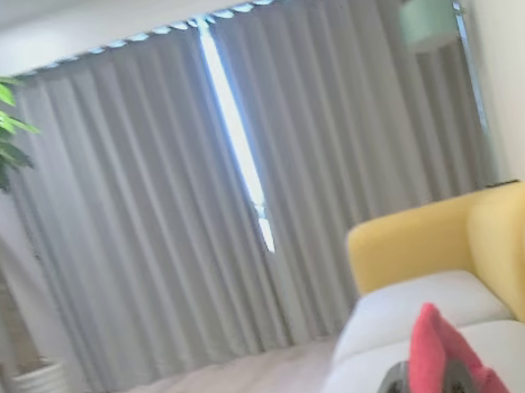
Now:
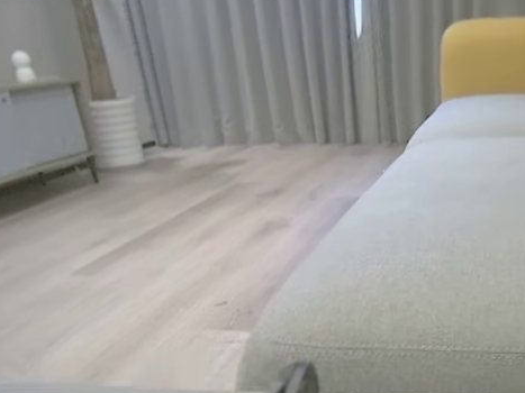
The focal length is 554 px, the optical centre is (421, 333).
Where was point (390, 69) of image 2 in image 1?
[307, 273]
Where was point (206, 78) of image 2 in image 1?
[132, 321]
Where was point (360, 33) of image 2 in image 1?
[272, 248]
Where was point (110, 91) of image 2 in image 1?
[37, 360]
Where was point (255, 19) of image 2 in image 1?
[171, 260]
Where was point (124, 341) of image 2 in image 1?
out of view
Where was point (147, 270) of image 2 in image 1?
out of view
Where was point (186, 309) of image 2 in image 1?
out of view
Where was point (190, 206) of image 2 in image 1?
out of view
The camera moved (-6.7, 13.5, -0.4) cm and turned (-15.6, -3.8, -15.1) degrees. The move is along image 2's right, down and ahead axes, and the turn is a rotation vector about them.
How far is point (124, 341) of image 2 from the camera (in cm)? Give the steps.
Match in image 1: out of view, so can't triangulate
Depth: about 125.8 cm
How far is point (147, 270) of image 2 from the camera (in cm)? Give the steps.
Match in image 1: out of view, so can't triangulate
Depth: about 164.4 cm
